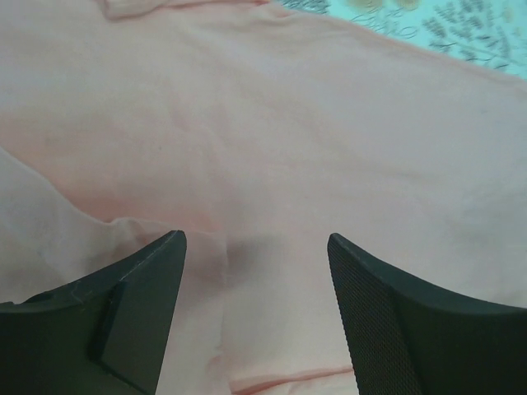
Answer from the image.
Ignoring left-right and up-down, how far ahead of the fingers along the gripper's axis is the pink cloth located at <266, 129>, in centimetres?

~8.2 cm

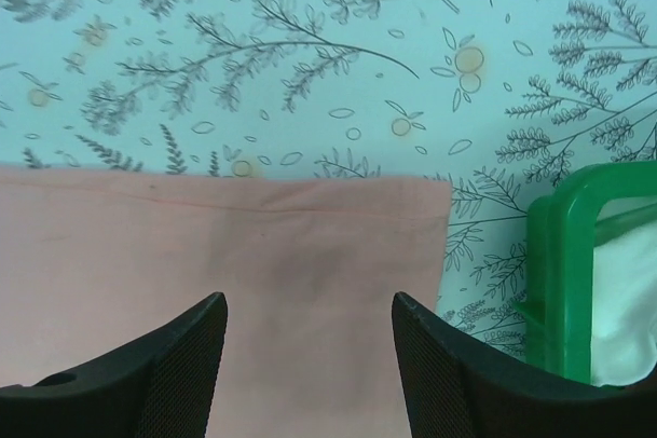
Ignoring left-right and up-down, how far ahead of the fingers along the gripper's axis is the pink fabric located at <87, 258>, in centimetres?

~5.4 cm

